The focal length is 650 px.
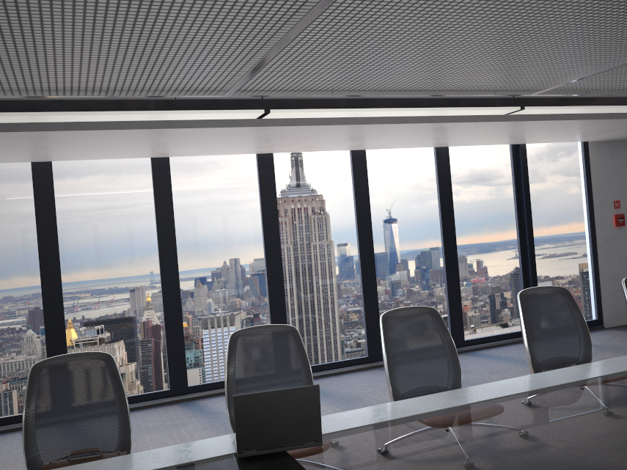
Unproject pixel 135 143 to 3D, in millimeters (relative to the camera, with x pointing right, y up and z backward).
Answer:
(-1522, 784, -5571)

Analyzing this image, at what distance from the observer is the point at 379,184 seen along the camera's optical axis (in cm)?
777

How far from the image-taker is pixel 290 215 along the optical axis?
7371 mm

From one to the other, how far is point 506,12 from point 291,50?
2.36 feet

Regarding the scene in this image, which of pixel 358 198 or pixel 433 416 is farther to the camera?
pixel 358 198

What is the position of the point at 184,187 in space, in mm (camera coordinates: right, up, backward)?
(-1377, 509, -6956)

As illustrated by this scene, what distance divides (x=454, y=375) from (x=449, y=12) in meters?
2.45

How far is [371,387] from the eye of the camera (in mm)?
6733

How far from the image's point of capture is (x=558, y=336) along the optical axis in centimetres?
426

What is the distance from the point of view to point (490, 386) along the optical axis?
3.54 m

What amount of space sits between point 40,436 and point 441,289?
5.74 meters

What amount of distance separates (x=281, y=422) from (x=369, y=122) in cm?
338

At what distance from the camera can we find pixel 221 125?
512cm

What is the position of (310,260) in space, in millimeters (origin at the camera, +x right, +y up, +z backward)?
(-33, -293, -7443)

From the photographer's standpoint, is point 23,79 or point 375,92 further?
point 375,92

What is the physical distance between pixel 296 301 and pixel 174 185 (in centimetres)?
187

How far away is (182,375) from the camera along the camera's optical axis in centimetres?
690

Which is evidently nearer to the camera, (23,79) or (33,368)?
(23,79)

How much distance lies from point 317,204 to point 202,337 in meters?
1.96

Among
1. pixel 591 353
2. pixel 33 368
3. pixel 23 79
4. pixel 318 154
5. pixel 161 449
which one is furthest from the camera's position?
pixel 318 154

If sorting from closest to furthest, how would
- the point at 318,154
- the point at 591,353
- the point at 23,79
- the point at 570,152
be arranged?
the point at 23,79 < the point at 591,353 < the point at 318,154 < the point at 570,152

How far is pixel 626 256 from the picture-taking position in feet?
29.5

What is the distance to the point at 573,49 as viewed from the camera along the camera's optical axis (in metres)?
2.55
